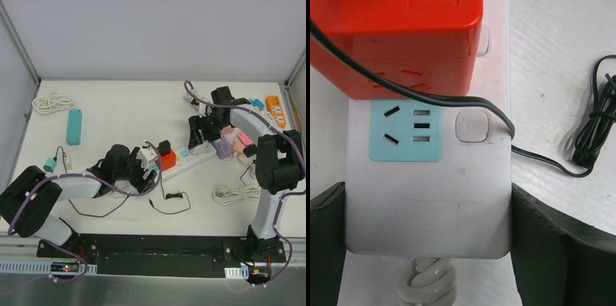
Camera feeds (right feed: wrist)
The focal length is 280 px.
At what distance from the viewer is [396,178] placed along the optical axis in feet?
0.389

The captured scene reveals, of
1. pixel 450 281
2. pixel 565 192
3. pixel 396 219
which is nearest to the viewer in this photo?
pixel 396 219

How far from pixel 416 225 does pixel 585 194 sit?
11.6 cm

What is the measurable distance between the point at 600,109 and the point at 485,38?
3.76 inches

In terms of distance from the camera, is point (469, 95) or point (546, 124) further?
point (546, 124)

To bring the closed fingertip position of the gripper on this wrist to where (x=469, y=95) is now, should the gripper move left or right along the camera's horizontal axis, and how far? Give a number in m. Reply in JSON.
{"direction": "right", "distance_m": 0.021}

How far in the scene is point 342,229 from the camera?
0.392 ft

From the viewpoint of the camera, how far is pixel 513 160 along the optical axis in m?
0.179

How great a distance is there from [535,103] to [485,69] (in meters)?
0.070

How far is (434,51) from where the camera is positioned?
0.080 meters

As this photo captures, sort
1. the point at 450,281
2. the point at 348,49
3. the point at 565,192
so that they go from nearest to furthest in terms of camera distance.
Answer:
the point at 348,49 → the point at 450,281 → the point at 565,192

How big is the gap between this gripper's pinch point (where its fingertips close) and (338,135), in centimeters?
7.3

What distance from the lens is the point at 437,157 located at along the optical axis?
120mm

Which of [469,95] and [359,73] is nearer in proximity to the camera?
[359,73]

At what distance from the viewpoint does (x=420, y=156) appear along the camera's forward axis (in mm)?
119

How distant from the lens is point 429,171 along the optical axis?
0.392ft

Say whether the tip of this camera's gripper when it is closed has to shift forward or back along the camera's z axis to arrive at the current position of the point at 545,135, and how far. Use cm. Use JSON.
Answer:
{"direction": "forward", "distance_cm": 3.5}

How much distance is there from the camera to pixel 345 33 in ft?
0.225

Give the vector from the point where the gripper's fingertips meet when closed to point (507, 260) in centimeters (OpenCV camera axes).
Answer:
(4.5, 4.7, 2.5)

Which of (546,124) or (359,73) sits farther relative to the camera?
(546,124)

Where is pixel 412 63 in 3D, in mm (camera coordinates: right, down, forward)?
(-16, -28, 86)

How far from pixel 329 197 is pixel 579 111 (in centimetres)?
15.7

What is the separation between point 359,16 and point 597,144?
15.6 cm

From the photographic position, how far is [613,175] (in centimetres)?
18.5

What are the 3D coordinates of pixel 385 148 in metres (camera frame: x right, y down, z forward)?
(-0.034, -0.002, 0.119)

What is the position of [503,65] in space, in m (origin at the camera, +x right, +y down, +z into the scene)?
(0.018, -0.039, 0.126)
